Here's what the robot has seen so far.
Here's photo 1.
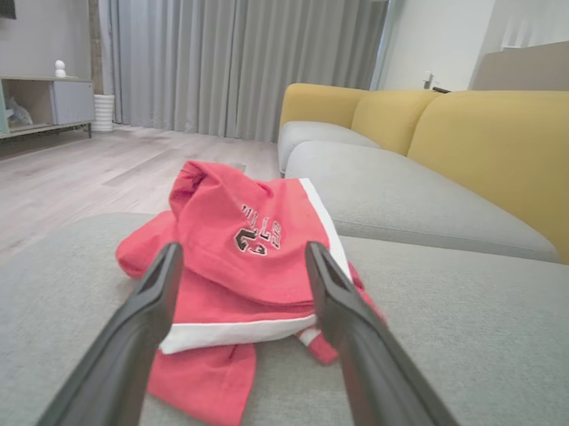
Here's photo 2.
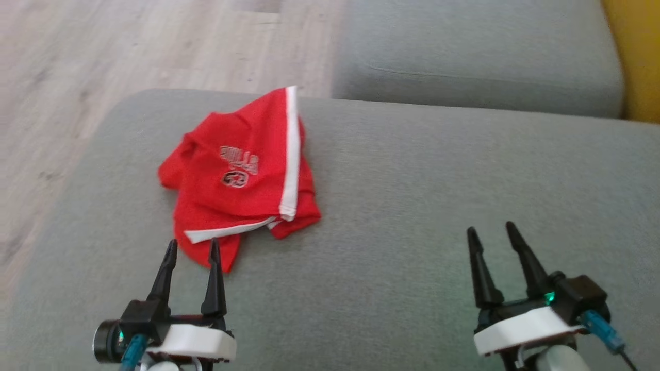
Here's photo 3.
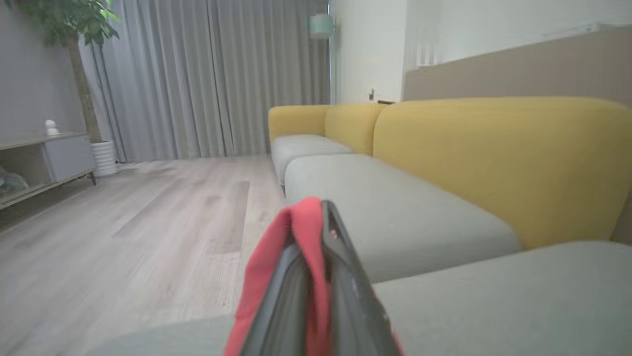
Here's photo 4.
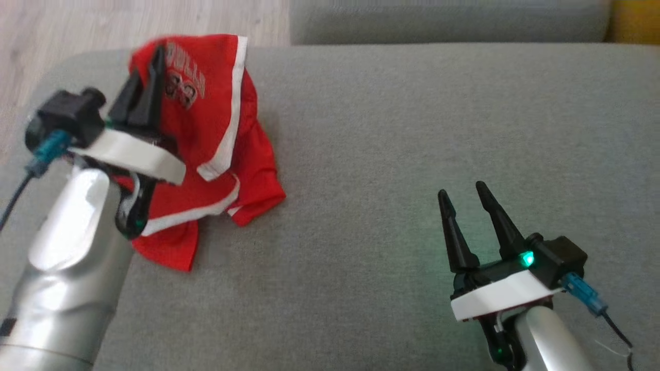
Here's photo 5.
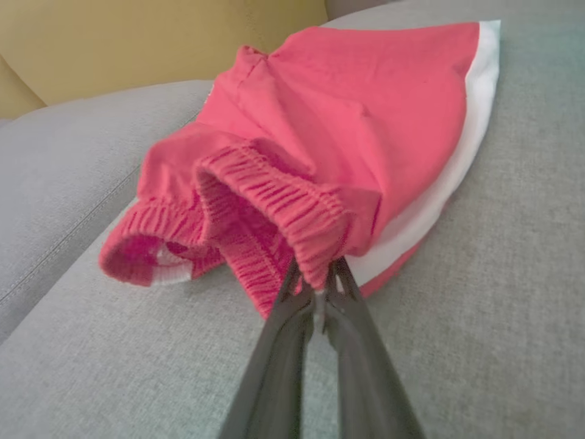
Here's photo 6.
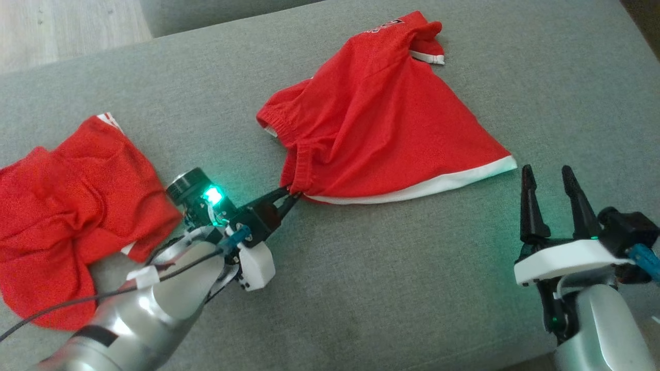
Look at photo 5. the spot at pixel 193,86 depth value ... 2 feet
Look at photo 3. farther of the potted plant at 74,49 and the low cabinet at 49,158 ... The potted plant
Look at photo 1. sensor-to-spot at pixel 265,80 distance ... 11 feet
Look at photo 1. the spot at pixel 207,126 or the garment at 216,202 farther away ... The spot at pixel 207,126
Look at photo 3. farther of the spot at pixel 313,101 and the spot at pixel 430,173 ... The spot at pixel 313,101
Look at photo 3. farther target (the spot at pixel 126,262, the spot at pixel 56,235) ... The spot at pixel 56,235
